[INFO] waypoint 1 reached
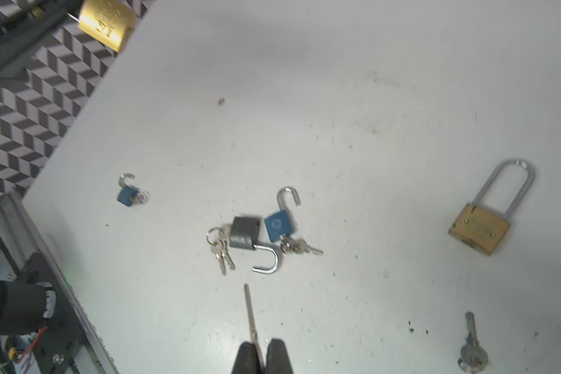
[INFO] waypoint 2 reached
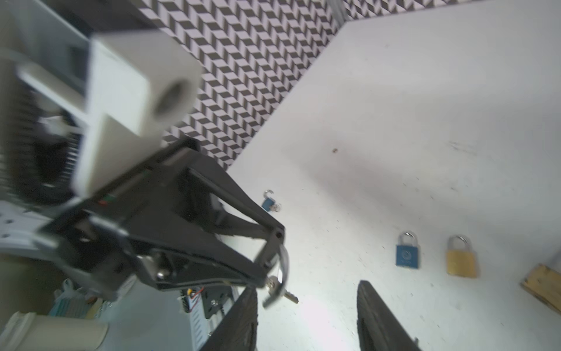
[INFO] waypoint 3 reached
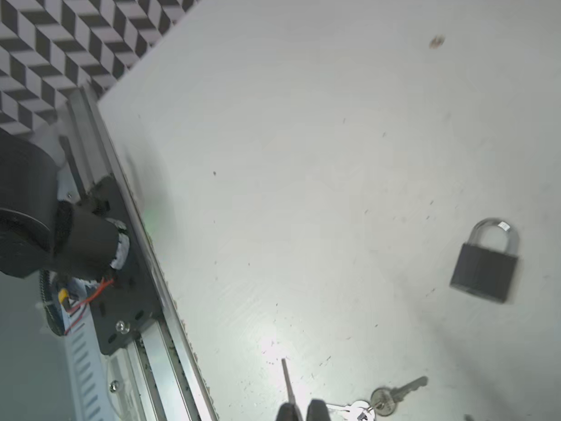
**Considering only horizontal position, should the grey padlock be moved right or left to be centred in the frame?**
left

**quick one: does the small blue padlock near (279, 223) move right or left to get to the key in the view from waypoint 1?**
right

